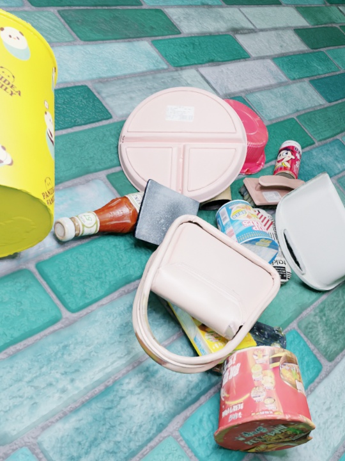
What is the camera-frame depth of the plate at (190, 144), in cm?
103.6
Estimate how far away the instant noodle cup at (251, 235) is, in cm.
104.6
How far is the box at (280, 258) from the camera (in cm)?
110.1
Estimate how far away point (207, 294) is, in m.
0.798
